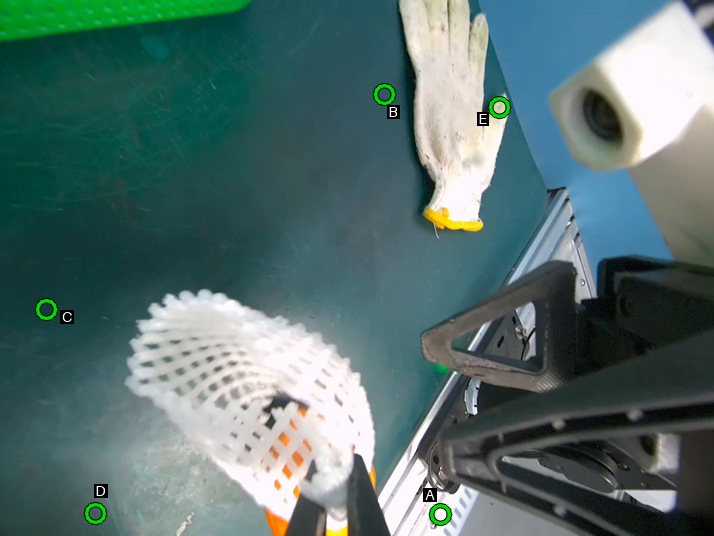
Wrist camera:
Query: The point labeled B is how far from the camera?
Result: 26.3 cm.
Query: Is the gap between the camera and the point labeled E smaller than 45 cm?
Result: Yep.
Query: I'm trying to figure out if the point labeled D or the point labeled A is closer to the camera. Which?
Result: The point labeled D.
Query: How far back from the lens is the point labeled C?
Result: 13.5 cm.
